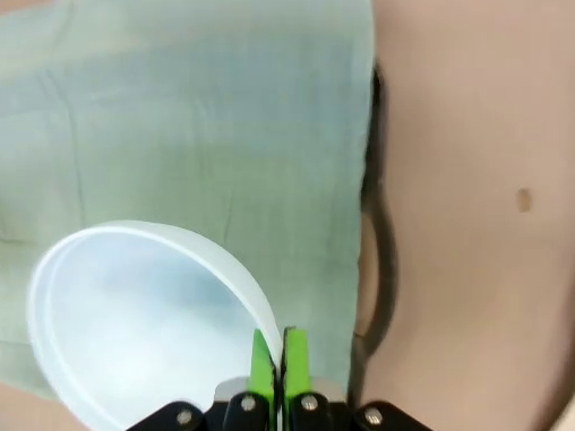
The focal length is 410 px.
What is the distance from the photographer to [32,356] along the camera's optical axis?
32.6 cm

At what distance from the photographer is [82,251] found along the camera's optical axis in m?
0.158

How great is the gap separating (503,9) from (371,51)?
3.89 inches

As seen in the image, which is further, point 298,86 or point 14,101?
point 14,101

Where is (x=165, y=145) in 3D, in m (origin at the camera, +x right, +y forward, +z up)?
(-0.079, 0.257, 0.046)

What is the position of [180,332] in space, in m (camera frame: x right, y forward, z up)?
(-0.047, 0.173, -0.051)

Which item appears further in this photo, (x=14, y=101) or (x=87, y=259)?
(x=14, y=101)

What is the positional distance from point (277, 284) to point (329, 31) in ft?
0.531

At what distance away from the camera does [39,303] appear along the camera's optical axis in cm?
15.6

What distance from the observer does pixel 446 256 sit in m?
0.258

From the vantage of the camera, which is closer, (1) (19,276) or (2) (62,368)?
(2) (62,368)

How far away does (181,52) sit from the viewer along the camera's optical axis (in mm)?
228

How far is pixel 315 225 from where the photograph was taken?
0.253 m

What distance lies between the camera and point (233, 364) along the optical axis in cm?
16.7

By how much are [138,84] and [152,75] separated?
0.012m

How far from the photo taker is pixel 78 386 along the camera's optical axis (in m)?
0.171

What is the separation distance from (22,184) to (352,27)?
0.881 feet

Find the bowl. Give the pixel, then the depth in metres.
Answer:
(134,320), 0.172 metres

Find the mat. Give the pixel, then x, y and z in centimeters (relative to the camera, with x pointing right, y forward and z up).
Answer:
(156, 118), at (-8.3, 25.0, 6.3)
